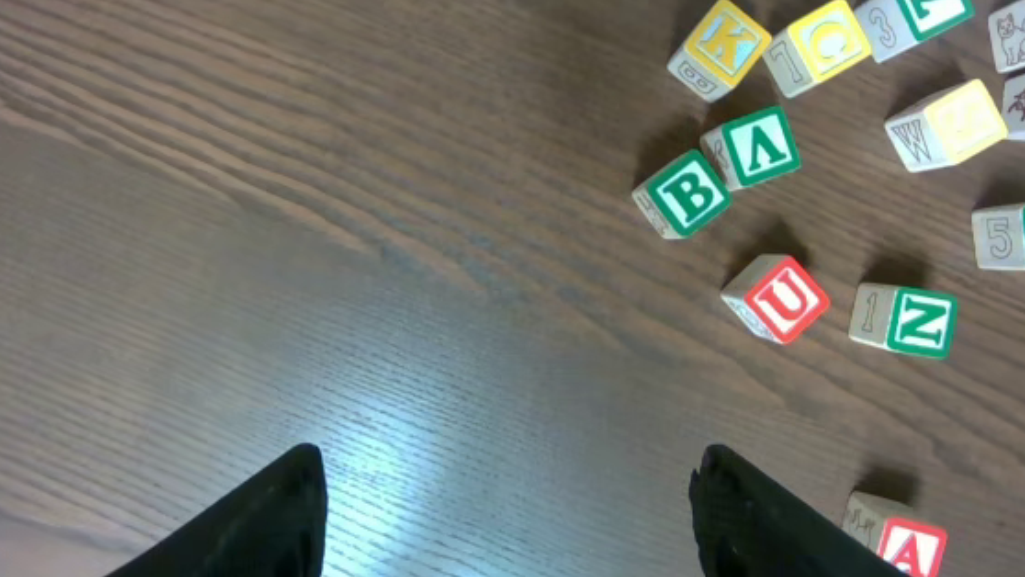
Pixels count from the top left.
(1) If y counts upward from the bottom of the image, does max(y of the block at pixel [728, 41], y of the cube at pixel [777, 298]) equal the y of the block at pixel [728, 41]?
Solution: yes
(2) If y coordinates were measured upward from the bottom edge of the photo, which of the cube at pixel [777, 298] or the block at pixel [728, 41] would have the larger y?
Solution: the block
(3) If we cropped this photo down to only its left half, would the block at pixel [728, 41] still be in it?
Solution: no
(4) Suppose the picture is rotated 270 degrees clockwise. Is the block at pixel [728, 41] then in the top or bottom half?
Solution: top
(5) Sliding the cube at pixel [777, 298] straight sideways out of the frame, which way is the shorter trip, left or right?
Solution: right
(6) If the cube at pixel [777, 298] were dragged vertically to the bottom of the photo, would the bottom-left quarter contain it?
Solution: no
